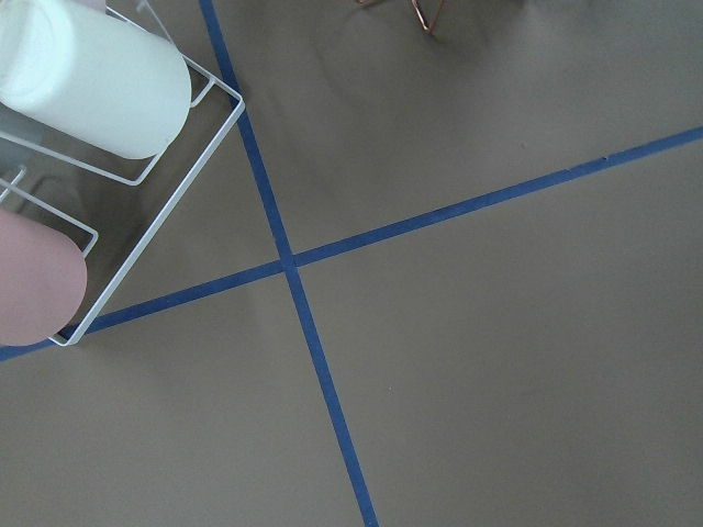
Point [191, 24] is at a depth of 40 cm.
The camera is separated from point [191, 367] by 38 cm.
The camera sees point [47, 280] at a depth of 30 cm.
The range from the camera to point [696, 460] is 40 cm.
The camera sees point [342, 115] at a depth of 40 cm.
